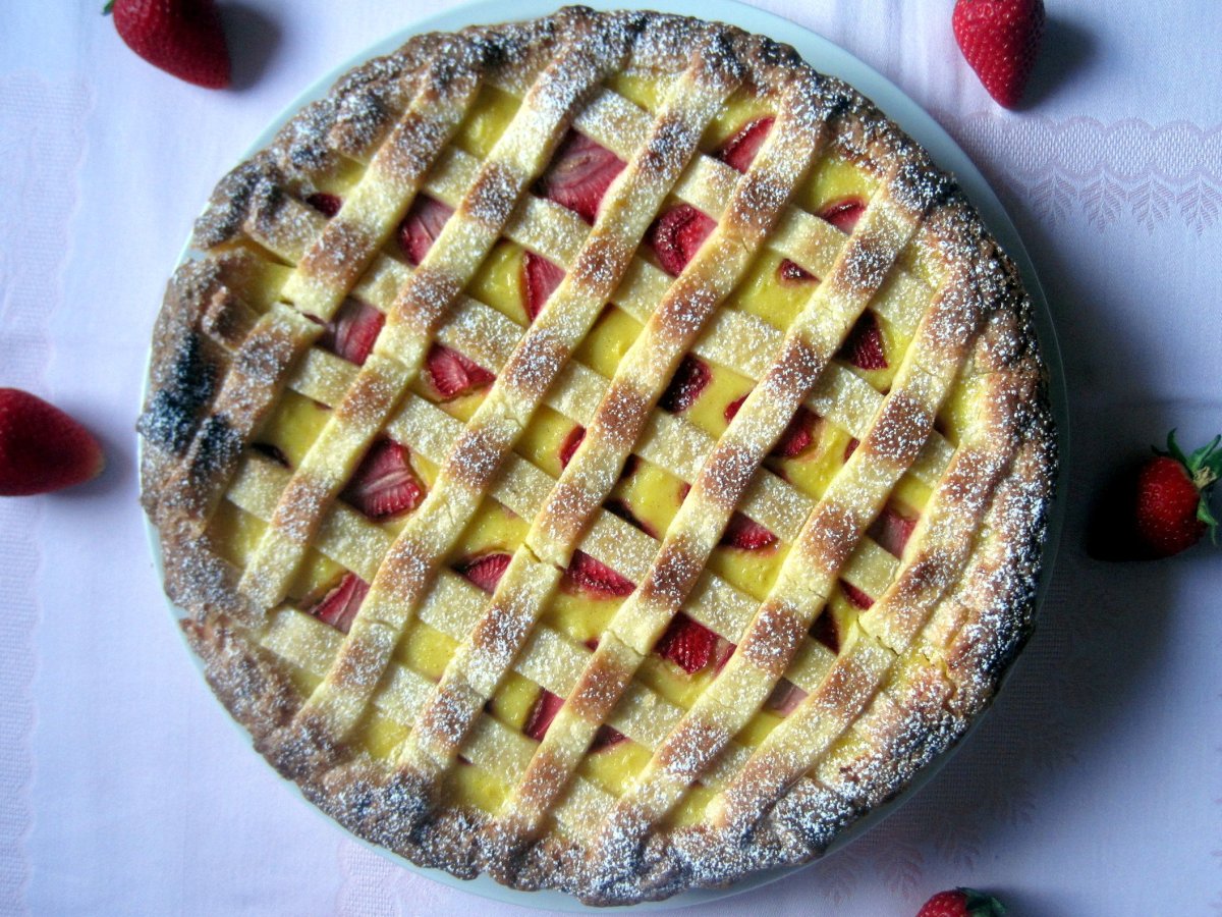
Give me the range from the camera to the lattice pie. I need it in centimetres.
34.3cm
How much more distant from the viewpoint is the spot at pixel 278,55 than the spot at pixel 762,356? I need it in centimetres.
5.9cm
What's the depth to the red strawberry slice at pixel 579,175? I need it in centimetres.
35.7cm
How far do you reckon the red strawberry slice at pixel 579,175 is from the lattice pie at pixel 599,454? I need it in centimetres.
8.4cm
